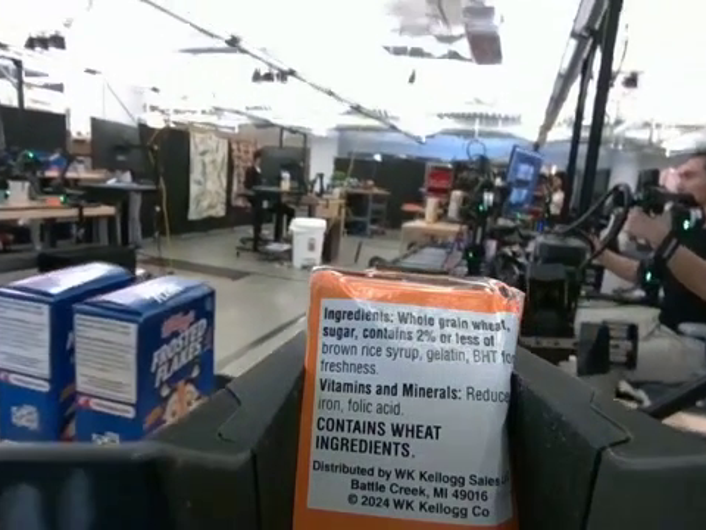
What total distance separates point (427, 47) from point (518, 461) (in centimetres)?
578.0

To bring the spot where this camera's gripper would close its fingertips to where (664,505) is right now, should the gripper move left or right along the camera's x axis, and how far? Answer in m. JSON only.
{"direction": "right", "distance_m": 0.021}

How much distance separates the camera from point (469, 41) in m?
5.091

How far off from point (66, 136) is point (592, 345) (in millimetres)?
4982

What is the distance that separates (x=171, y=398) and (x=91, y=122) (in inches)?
192.32

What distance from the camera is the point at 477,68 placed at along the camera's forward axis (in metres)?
5.247

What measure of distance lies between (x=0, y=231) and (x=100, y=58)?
2563 mm

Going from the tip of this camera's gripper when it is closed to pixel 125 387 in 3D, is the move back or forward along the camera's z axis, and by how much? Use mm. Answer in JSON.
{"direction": "forward", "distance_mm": 132}

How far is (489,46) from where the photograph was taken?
16.660 feet

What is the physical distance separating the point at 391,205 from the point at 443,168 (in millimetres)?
938

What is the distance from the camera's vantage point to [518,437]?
0.081m

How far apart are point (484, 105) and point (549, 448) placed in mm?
5753

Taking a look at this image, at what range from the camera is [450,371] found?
8.2 cm

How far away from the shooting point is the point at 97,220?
4004 millimetres

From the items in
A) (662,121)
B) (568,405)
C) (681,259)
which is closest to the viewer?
(568,405)

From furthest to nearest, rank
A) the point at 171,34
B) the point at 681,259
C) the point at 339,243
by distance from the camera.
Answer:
1. the point at 339,243
2. the point at 171,34
3. the point at 681,259

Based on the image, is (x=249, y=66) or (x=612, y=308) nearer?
(x=612, y=308)

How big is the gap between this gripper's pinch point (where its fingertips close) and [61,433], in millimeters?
256

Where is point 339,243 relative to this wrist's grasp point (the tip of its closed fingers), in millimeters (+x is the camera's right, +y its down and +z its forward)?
(-203, -315, 6536)

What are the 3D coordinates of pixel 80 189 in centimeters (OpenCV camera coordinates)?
(-232.5, -64.6, 406.4)

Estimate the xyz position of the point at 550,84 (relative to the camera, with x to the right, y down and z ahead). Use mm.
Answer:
(2170, -1975, 5191)

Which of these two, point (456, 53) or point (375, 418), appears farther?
point (456, 53)

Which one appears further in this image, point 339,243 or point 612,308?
point 339,243

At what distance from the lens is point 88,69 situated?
5022 millimetres

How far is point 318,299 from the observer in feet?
0.279

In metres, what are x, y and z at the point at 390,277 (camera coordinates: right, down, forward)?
(0.007, 0.002, 0.086)

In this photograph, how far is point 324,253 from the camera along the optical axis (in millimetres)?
6614
